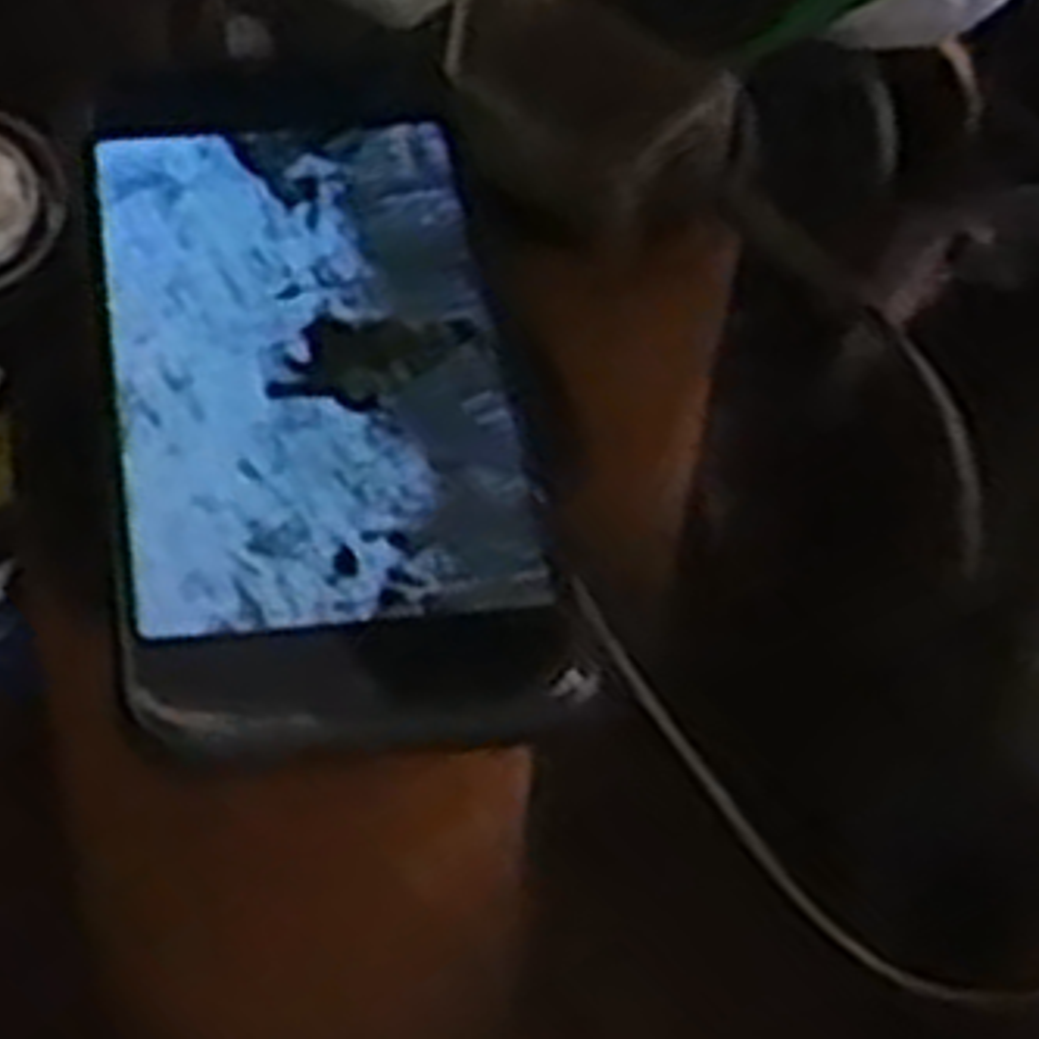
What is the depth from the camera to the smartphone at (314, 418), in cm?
42.1
